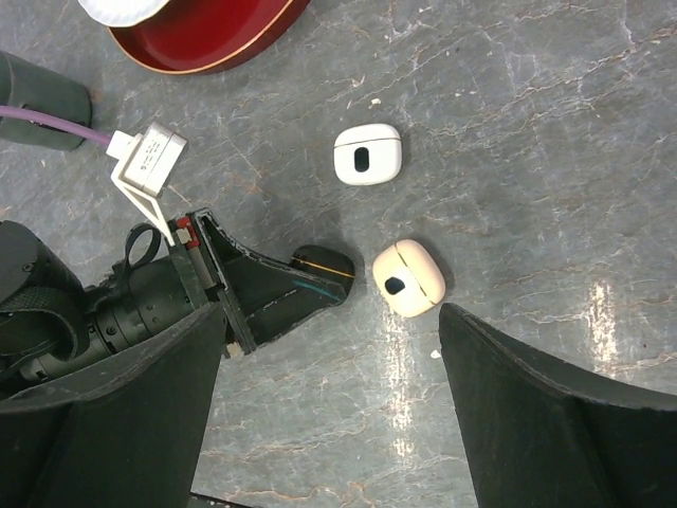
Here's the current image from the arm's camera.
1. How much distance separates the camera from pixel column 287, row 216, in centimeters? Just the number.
36.6
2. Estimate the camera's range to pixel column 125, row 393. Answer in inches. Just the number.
3.1
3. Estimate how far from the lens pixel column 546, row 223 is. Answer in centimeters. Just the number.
27.8
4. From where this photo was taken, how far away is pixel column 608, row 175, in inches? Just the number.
10.3
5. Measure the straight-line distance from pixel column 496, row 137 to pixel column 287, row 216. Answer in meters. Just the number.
0.181
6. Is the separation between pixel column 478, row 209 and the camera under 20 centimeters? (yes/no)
no
